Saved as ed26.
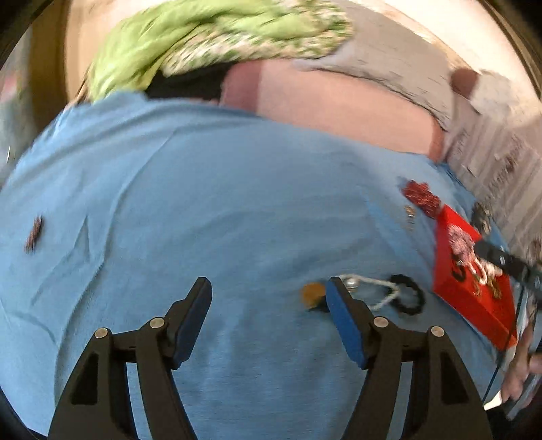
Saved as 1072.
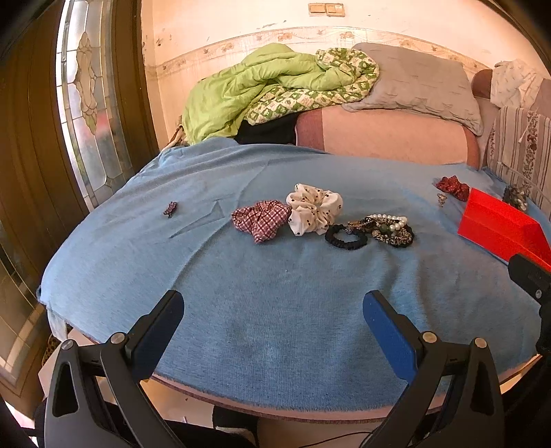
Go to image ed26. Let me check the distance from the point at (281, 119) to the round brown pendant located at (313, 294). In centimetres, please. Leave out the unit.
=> 49.3
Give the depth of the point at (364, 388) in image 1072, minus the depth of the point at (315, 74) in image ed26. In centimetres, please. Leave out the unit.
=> -32.8
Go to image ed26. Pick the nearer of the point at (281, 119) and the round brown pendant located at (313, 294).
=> round brown pendant located at (313, 294)
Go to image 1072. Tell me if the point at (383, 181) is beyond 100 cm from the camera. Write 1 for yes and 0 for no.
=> 0
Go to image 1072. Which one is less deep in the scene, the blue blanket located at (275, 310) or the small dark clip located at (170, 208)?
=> blue blanket
